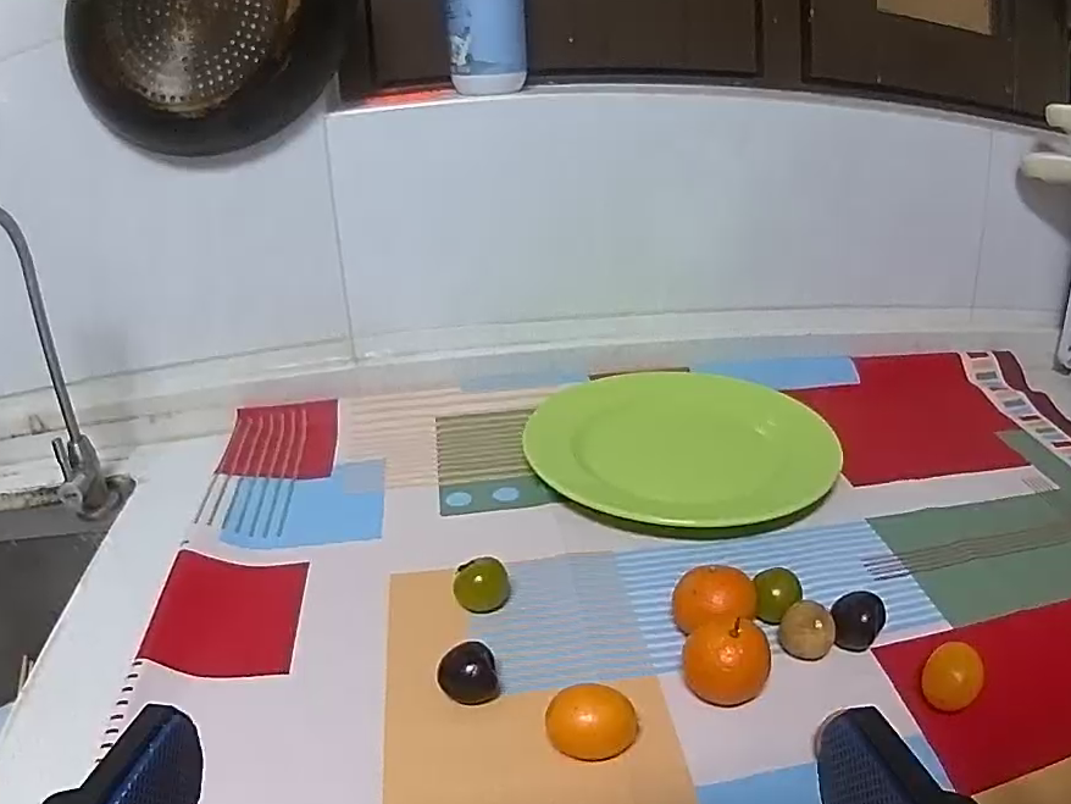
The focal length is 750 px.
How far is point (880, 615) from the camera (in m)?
0.330
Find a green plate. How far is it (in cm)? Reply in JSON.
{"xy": [677, 449], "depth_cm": 50.9}
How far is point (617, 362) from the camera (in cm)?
59.7
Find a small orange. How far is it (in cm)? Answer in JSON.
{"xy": [725, 659], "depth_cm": 30.4}
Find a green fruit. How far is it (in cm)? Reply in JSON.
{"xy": [481, 587], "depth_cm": 37.4}
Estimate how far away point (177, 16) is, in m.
0.396
